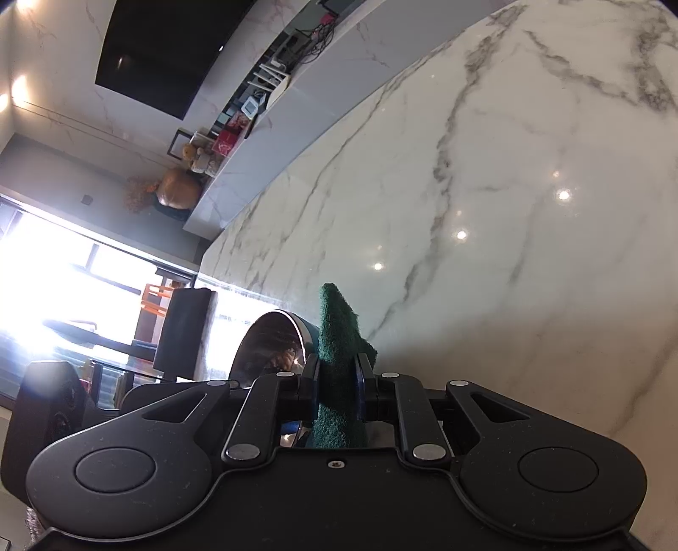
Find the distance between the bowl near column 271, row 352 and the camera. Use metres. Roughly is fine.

It's 0.23 metres away.

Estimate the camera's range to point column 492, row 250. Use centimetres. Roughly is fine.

That's 20 centimetres.

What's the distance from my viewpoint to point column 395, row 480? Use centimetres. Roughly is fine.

5 centimetres or so.

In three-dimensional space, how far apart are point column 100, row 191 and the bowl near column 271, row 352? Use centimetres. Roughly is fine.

~297 centimetres

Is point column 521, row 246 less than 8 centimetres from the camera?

No

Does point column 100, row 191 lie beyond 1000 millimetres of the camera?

Yes

